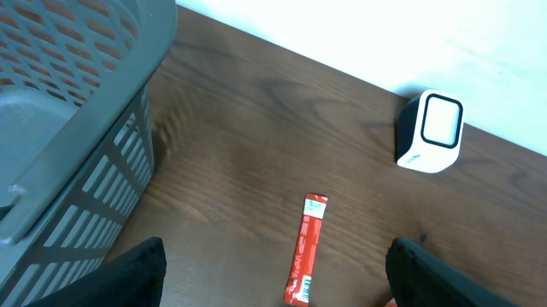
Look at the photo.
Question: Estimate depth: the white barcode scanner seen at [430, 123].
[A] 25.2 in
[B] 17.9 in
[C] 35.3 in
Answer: B

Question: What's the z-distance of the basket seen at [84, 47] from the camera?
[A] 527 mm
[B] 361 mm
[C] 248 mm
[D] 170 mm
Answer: C

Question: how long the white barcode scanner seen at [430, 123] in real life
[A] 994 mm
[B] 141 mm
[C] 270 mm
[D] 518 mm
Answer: B

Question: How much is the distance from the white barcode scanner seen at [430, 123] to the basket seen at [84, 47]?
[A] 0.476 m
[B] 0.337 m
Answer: A

